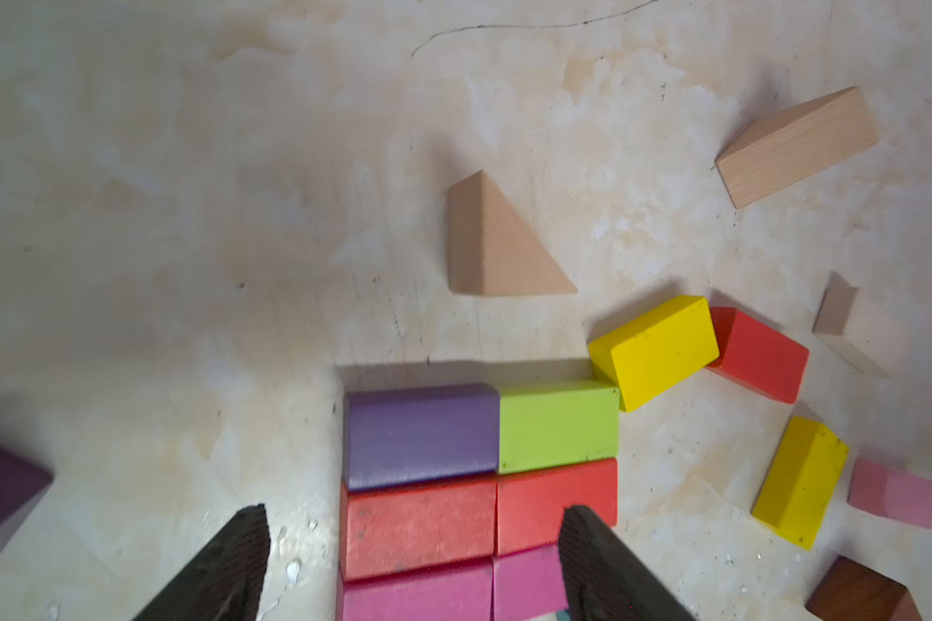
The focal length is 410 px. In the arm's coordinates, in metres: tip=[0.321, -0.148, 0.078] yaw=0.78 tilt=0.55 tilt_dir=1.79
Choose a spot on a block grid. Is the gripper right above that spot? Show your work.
Block grid: at (478, 476)
Where the gripper would land: (361, 451)
Offset right in the image ≈ 0.050 m
Offset up in the image ≈ -0.017 m
Image right, in the arm's axes = (cos(yaw), sin(yaw)) = (cos(0.78), sin(0.78)) = (0.711, 0.703)
Image up, in the arm's axes = (-sin(yaw), cos(yaw)) = (-0.703, 0.711)
Move = offset right × image right + offset up × image up = 0.050 × (0.711, 0.703) + (-0.017) × (-0.703, 0.711) = (0.048, 0.023) m
Target = tip + move = (0.321, -0.148) + (0.048, 0.023) = (0.369, -0.125) m
Distance to move = √(0.048² + 0.023²) = 0.053 m
Lined up (within 0.02 m)? 0.053 ≥ 0.02, so no
